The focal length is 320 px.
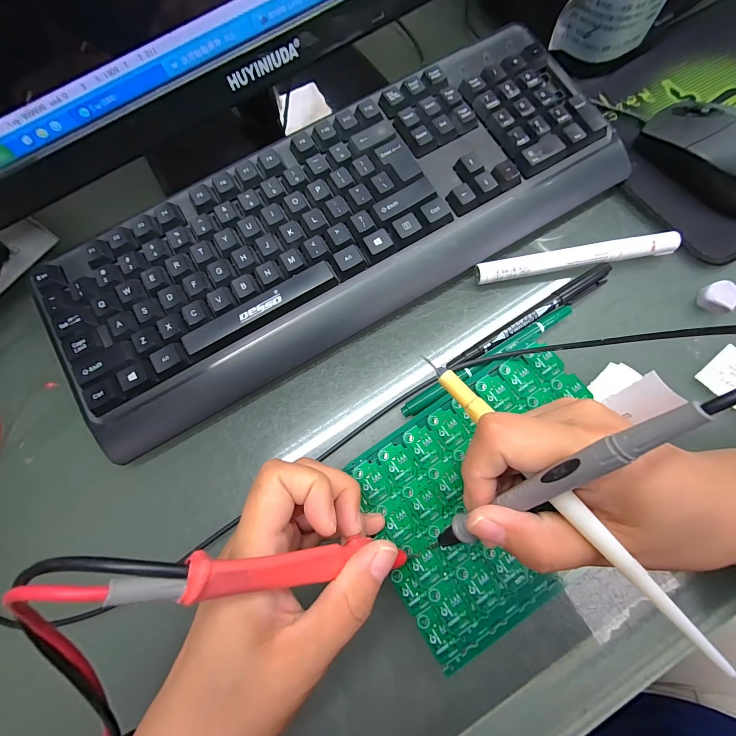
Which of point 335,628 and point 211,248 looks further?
point 211,248

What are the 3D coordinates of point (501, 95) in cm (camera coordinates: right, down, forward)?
(10.3, -21.0, 24.6)

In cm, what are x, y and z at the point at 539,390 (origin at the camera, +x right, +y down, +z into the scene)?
(11.0, 1.4, 20.5)

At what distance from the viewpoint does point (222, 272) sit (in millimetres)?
224

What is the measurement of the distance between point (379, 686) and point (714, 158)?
41.7cm

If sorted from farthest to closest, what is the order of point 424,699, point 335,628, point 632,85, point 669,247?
1. point 632,85
2. point 669,247
3. point 424,699
4. point 335,628

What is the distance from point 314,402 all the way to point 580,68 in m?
0.373

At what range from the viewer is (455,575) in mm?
181

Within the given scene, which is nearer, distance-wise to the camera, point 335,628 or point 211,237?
point 335,628

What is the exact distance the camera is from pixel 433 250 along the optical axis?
23.5cm

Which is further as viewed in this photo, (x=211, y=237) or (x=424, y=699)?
(x=211, y=237)

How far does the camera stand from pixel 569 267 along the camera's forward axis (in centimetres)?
23.5

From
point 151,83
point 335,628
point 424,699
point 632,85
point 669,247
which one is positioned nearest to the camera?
point 335,628

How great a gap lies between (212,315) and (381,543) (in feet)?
0.590

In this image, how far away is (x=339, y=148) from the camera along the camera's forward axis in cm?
23.9

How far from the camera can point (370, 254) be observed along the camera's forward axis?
0.227 m

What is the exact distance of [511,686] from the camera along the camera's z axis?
180mm

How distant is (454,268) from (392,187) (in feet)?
0.245

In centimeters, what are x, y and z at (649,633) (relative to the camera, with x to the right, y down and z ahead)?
(16.1, 15.2, 18.3)

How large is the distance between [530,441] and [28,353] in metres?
0.398

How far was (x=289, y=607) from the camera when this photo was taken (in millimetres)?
133

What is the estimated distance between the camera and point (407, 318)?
24.4cm

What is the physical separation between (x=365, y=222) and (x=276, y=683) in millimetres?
250
